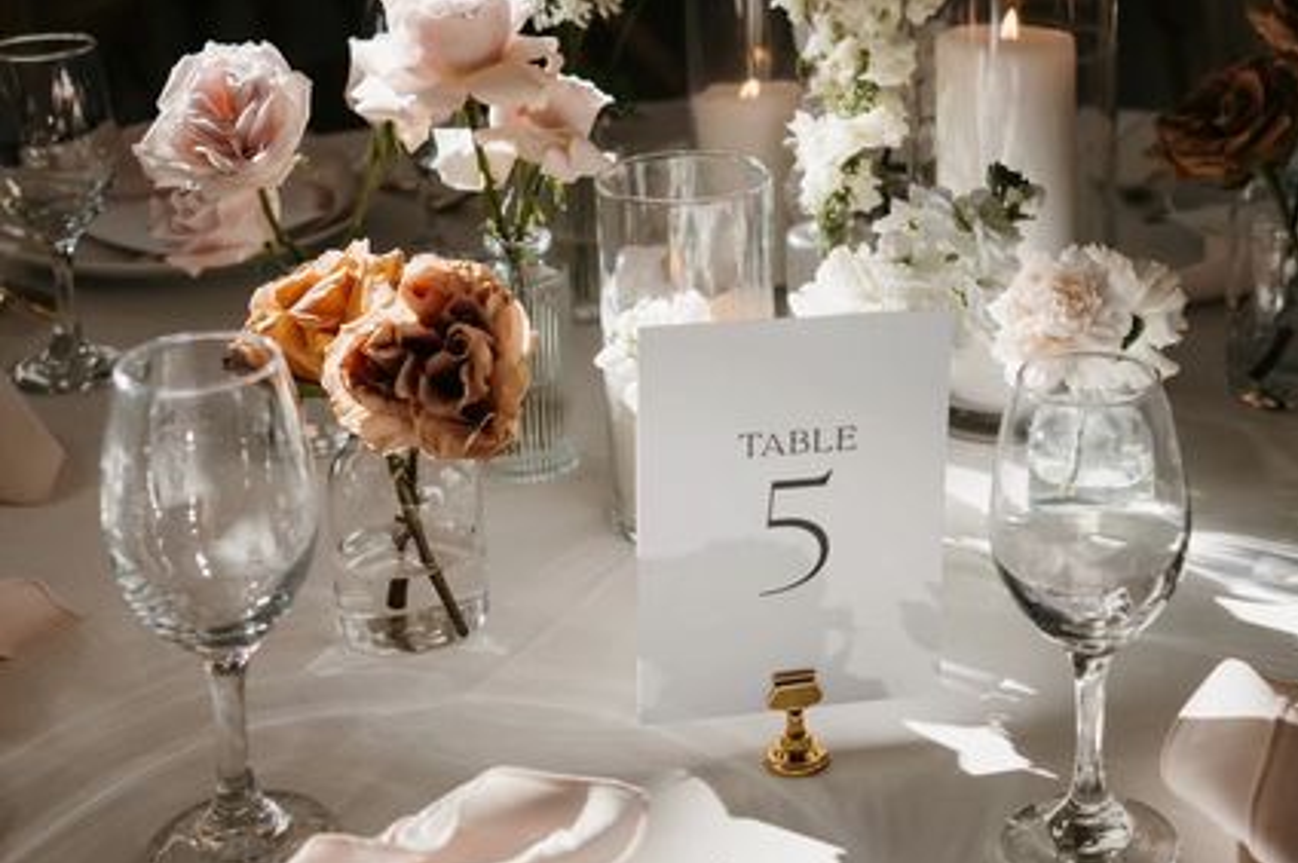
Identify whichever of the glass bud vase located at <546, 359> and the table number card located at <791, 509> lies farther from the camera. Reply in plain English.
I'd go with the glass bud vase.
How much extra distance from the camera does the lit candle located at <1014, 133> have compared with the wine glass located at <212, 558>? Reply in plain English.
Looks like 0.36 meters.
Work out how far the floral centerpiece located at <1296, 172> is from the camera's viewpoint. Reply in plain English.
Depth: 1.83 meters.
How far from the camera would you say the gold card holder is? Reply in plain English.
1.40 meters, roughly.
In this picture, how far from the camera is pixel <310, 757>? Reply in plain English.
Maybe 1.42 meters.
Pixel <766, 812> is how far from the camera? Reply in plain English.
1.37 meters, roughly.
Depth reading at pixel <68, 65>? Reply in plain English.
That's 1.77 meters.
